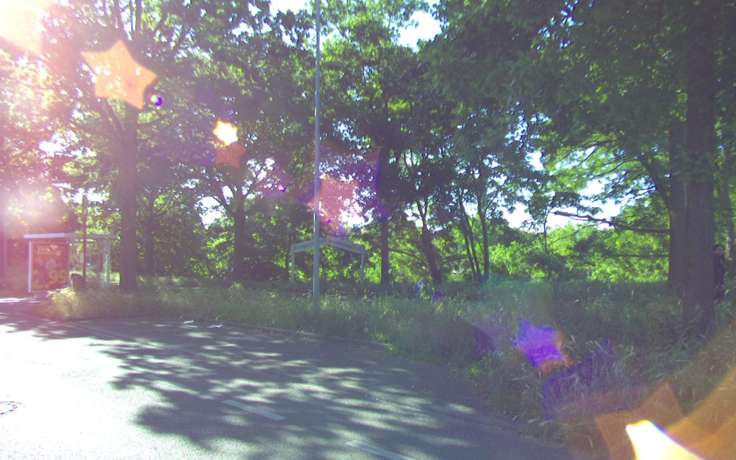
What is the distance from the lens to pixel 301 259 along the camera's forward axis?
90.0ft

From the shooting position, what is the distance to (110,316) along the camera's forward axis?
12.7m

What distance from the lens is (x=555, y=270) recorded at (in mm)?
20326

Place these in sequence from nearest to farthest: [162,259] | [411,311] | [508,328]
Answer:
[508,328], [411,311], [162,259]

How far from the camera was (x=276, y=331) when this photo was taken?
993 centimetres

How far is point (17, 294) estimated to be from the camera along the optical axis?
2102cm

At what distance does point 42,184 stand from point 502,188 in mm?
21961

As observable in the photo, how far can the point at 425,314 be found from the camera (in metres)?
8.26

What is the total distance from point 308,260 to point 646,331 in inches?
868

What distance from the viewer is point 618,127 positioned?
8.45 metres

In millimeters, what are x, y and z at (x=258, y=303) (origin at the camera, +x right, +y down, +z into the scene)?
(-2817, 1860, 12747)

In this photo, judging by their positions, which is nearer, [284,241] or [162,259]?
[284,241]

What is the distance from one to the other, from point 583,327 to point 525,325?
0.80 metres

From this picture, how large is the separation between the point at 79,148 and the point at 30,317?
13.8 meters

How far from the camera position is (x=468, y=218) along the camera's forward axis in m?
22.6

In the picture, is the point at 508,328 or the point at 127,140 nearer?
the point at 508,328

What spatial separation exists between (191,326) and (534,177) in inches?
704

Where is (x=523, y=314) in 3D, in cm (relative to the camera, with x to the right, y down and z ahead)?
(216, 115, 677)

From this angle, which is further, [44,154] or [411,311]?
[44,154]

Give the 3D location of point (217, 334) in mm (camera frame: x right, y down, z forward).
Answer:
(-3178, 2141, 10364)

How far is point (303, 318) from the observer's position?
983 cm

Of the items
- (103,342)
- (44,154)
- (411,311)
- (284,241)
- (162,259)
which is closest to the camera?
(411,311)

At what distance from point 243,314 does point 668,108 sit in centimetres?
906
